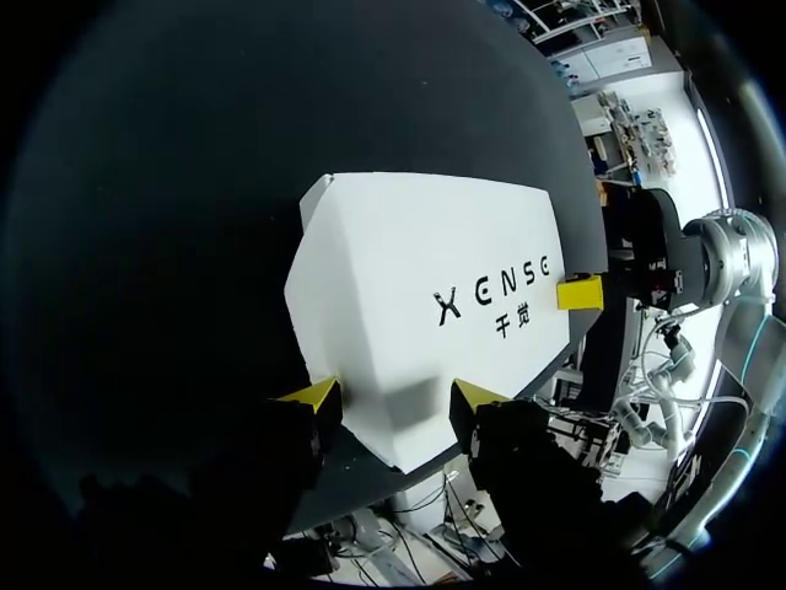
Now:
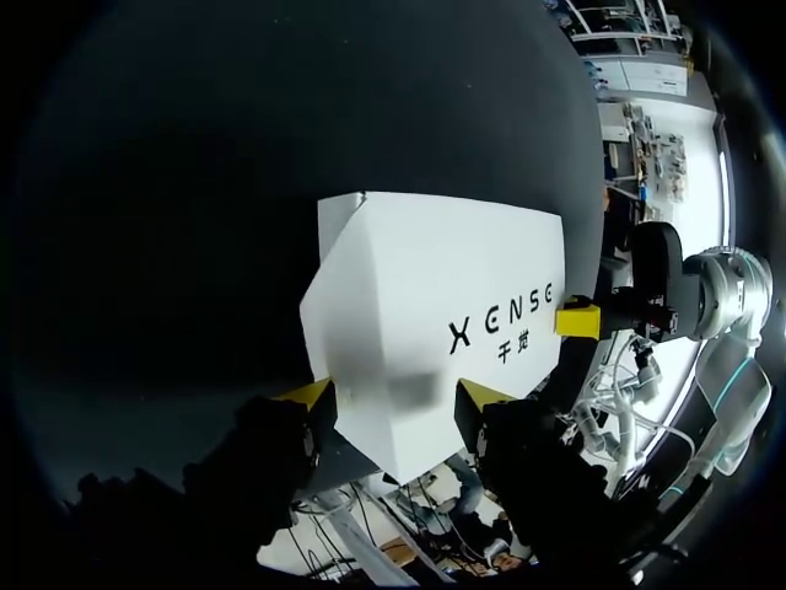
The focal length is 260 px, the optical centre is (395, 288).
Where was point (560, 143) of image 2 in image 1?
[533, 127]
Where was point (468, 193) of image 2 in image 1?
[445, 174]
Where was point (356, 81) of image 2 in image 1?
[319, 88]
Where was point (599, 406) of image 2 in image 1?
[638, 399]
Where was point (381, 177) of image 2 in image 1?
[353, 163]
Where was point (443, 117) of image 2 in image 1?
[406, 109]
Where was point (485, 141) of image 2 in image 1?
[453, 128]
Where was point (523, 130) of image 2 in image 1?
[491, 117]
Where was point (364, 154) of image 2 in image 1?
[334, 145]
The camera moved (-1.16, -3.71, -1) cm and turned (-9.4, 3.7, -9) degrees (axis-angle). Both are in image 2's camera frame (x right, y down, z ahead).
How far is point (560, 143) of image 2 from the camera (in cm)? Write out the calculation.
In image 1: (533, 127)
Lens distortion: too large to triangulate
Depth ≈ 25.2 cm
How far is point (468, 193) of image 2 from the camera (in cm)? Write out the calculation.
In image 1: (445, 174)
Lens distortion: too large to triangulate
Depth ≈ 17.2 cm
